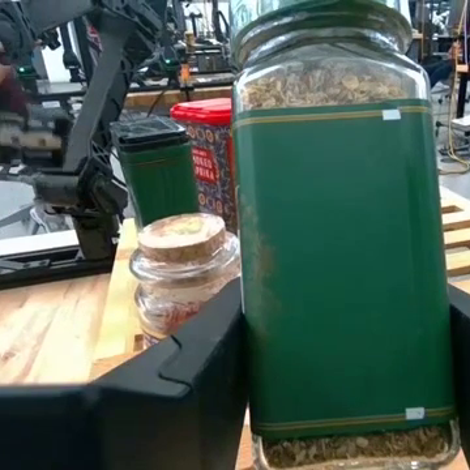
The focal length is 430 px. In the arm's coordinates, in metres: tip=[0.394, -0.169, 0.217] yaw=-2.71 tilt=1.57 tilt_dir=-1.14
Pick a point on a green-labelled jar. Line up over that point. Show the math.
Green-labelled jar: at (342, 235)
Going straight down, the gripper lands at: (339, 306)
Gap right in the picture ≈ 0.000 m
Gap up in the picture ≈ -0.017 m (as if seen from straight overhead; perspective puts the point's pixel above the landing spot)
Picture right, in the arm's axes = (cos(yaw), sin(yaw)) = (cos(-2.71), sin(-2.71)) = (-0.908, -0.418)
Picture up, in the arm's axes = (-sin(yaw), cos(yaw)) = (0.418, -0.908)
Move = gap right * picture right + gap up * picture up = 0.000 * (-0.908, -0.418) + (-0.017) * (0.418, -0.908) = (-0.007, 0.015) m
Target = tip + move = (0.394, -0.169) + (-0.007, 0.015) = (0.387, -0.154) m
Length of the move = sqrt((-0.007)^2 + 0.015^2) = 0.017 m
Lined up to begin with (within 0.02 m)? 0.017 < 0.02, so yes
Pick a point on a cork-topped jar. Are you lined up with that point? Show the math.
Cork-topped jar: at (183, 272)
Going straight down, the gripper lands at: (339, 306)
Gap right in the picture ≈ -0.048 m
Gap up in the picture ≈ 0.032 m
Picture right, in the arm's axes = (cos(yaw), sin(yaw)) = (cos(-2.71), sin(-2.71)) = (-0.908, -0.418)
Picture up, in the arm's axes = (-sin(yaw), cos(yaw)) = (0.418, -0.908)
Move = gap right * picture right + gap up * picture up = -0.048 * (-0.908, -0.418) + 0.032 * (0.418, -0.908) = (0.057, -0.009) m
Target = tip + move = (0.394, -0.169) + (0.057, -0.009) = (0.451, -0.178) m
Length of the move = sqrt(0.057^2 + (-0.009)^2) = 0.058 m
Lined up (within 0.02 m)? 0.058 >= 0.02, so no
